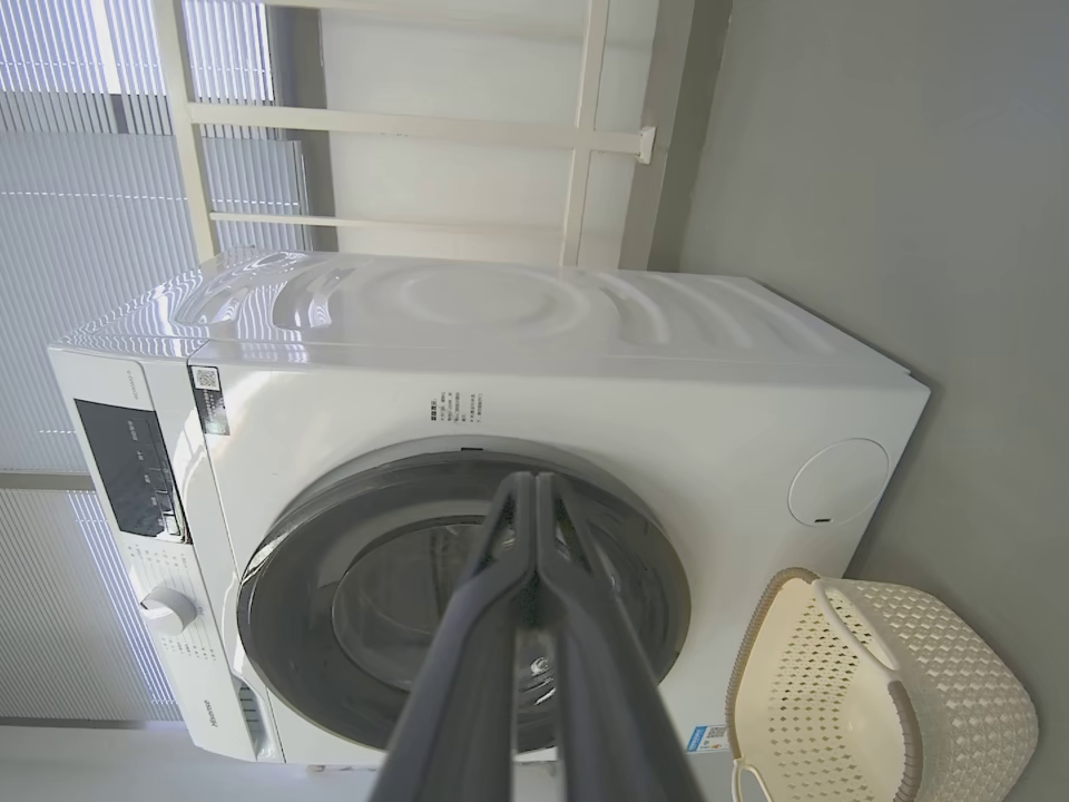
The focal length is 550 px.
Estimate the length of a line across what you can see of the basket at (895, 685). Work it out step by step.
Physical size ≈ 26.8 cm
Opposite edges: (729, 685), (1021, 685)
Size in the image = 1021 - 729 = 292 px
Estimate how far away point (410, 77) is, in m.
1.04
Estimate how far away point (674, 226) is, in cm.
102.0
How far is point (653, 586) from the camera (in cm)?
52.3
